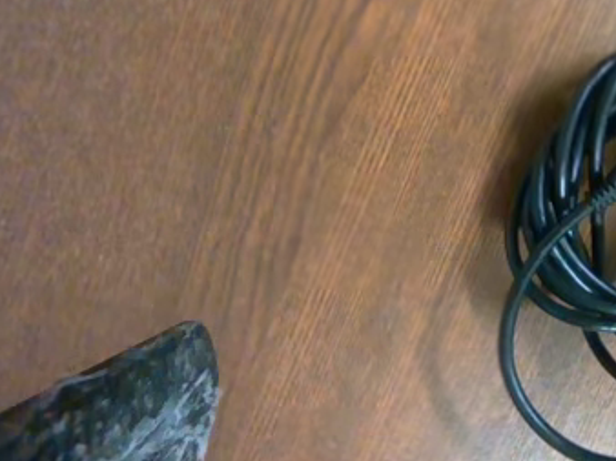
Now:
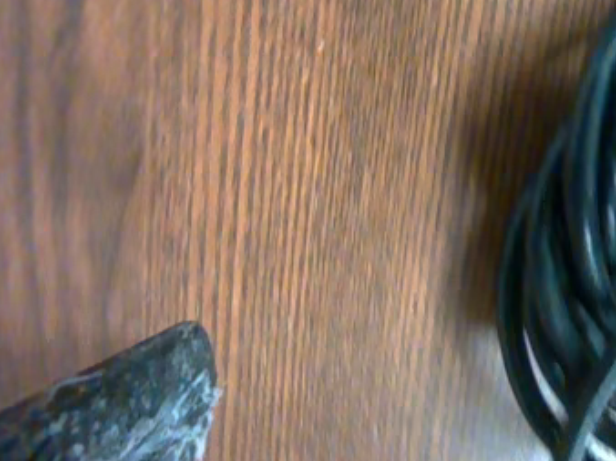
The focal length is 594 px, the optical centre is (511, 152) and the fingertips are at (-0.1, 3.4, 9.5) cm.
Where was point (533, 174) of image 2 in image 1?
[543, 140]
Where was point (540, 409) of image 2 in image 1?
[516, 259]
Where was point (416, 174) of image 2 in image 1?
[487, 125]
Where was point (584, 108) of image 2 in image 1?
[572, 108]
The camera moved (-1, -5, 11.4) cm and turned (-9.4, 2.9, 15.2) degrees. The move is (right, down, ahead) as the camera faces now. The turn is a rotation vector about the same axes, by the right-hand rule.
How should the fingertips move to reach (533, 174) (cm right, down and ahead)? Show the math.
Same point in image 1: (543, 140)
Lens distortion: small
With the camera's turn undone = (543, 140) rotated by (9.4, -2.9, -15.2) degrees = (496, 38)
Parallax in y = 38 - 174 = -136 px
Pixels from centre = 38 - 152 = -114 px
Depth = (focal length * move down - pixels from centre * move ahead) / parallax = (594 * (-5) - (-114) * 11.4) / (-136) = (-2970 - (-1299.6)) / (-136) = -1670.4 / (-136) = 12.3 cm
Right of the camera = (x - centre x) * depth / focal length = (533 - 511) * 12.3 / 594 = 0.5 cm
Down from the camera = (y - centre y) * depth / focal length = (174 - 152) * 12.3 / 594 = 0.5 cm
From the fingertips = (right, down, depth) - fingertips = (0.5, 0.5, 12.3) - (-0.1, 3.4, 9.5) = (0.6, -2.9, 2.8) cm
Is that point where the fingertips would close? no
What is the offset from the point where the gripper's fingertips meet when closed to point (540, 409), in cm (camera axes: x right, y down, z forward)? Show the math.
Same point in image 1: (516, 259)
Lens distortion: small
With the camera's turn undone = (516, 259) rotated by (9.4, -2.9, -15.2) degrees = (501, 160)
Parallax in y = 160 - 409 = -249 px
Pixels from centre = 160 - 152 = 8 px
Depth = (focal length * move down - pixels from centre * move ahead) / parallax = (594 * (-5) - 8 * 11.4) / (-249) = (-2970 - 91.2) / (-249) = -3061.2 / (-249) = 12.3 cm
Right of the camera = (x - centre x) * depth / focal length = (540 - 511) * 12.3 / 594 = 0.6 cm
Down from the camera = (y - centre y) * depth / focal length = (409 - 152) * 12.3 / 594 = 5.3 cm
From the fingertips = (right, down, depth) - fingertips = (0.6, 5.3, 12.3) - (-0.1, 3.4, 9.5) = (0.7, 1.9, 2.8) cm
Is that point where the fingertips would close? no
